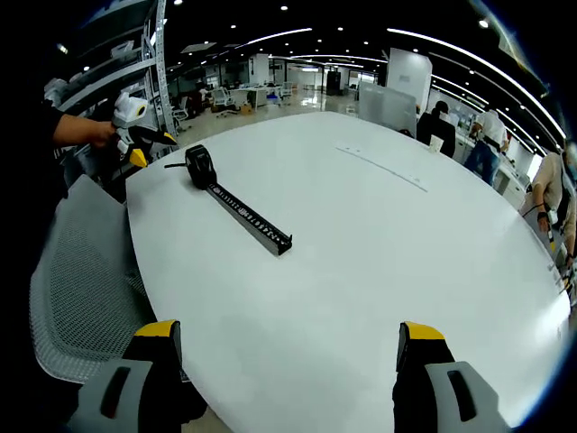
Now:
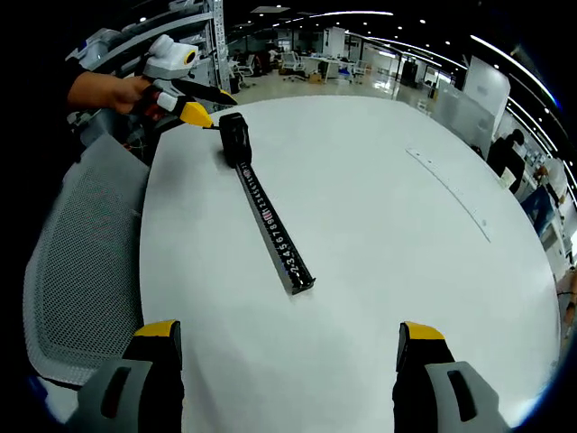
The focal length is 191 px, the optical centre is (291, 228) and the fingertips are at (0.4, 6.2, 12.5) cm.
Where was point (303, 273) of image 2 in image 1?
[282, 237]
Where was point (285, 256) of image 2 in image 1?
[265, 231]
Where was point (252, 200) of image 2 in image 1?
[228, 206]
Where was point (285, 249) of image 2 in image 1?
[263, 227]
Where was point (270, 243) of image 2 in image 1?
[252, 227]
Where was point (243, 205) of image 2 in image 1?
[221, 213]
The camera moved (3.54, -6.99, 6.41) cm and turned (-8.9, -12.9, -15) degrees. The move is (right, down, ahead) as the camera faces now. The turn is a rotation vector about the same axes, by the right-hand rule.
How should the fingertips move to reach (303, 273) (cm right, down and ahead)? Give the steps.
In image 1: (282, 237)
Lens distortion: small
Corrected for the turn = (282, 237) rotated by (8.9, 12.9, 15) degrees = (327, 210)
Disparity in y = 210 - 273 = -63 px
Pixels from centre = 210 - 228 = -18 px
Depth = (focal length · move down - pixels from centre · move ahead) / disparity = (191 · (-6.99) - (-18) · 6.41) / (-63) = (-1335.09 - (-115.38)) / (-63) = -1219.71 / (-63) = 19.4 cm
Right of the camera ≈ 1.3 cm
Down from the camera ≈ 4.7 cm
From the fingertips = (right, down, depth) - fingertips = (1.3, 4.7, 19.4) - (0.4, 6.2, 12.5) = (0.9, -1.5, 6.9) cm
Between the fingers? no
